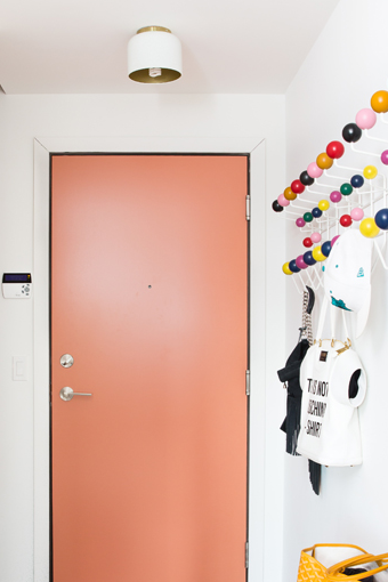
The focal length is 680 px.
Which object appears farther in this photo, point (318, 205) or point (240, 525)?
point (240, 525)

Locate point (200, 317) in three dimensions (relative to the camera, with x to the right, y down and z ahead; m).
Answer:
(0.03, 0.13, 3.12)

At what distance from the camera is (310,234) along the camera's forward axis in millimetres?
2749

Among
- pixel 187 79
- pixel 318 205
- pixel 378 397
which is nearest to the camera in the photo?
pixel 378 397

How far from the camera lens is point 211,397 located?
3.09 meters

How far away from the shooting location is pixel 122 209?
313cm

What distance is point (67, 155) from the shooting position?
124 inches

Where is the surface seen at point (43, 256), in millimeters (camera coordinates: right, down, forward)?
(-684, -155, 3102)

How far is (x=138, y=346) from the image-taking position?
3083 mm

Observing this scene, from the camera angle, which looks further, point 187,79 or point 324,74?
point 187,79

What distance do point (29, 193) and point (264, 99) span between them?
1.15 meters

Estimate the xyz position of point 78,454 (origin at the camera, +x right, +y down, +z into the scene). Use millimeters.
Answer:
(-525, 744, 3028)

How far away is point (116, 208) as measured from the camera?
313cm

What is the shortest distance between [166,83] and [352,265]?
1673 mm

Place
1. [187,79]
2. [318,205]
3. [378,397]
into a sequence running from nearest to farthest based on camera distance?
[378,397] → [318,205] → [187,79]

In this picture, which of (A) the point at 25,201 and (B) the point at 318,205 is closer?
(B) the point at 318,205

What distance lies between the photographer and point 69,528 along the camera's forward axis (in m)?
3.01

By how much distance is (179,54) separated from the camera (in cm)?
253

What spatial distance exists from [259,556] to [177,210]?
1.62 metres

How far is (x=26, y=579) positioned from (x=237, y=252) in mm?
1777

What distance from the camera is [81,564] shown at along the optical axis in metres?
3.00

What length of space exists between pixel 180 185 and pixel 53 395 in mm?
1115

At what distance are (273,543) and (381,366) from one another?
5.22ft
